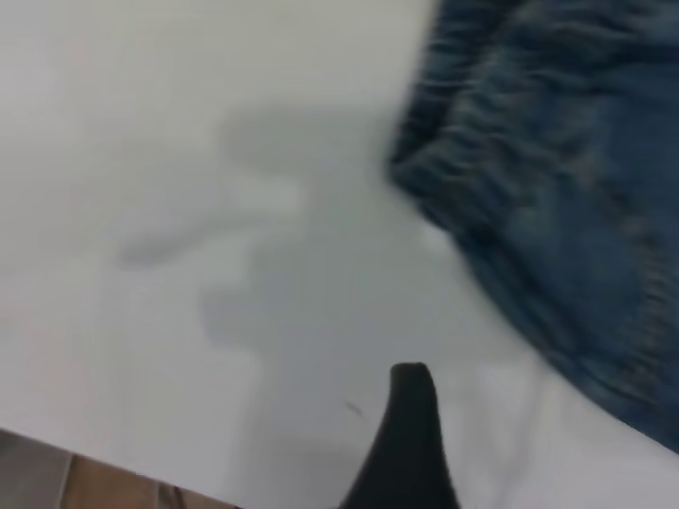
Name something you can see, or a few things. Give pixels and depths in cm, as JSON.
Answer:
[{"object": "waistband", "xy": [446, 137], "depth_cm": 23.8}]

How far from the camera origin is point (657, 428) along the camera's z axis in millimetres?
262

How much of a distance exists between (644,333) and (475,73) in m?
0.118

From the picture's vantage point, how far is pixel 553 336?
256 millimetres

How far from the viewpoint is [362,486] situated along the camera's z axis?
0.282 ft

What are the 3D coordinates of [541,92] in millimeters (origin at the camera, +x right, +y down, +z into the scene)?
(69, -60, 233)

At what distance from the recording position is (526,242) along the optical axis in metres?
0.245

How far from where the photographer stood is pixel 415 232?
0.863 ft

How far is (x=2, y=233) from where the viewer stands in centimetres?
25.4

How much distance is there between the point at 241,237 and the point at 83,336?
73 mm

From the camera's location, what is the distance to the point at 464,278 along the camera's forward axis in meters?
0.265

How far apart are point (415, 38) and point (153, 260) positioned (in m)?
0.134

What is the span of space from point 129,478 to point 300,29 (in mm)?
193

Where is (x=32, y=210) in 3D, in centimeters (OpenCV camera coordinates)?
(-12.2, -2.0, 25.4)

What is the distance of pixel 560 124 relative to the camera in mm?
236
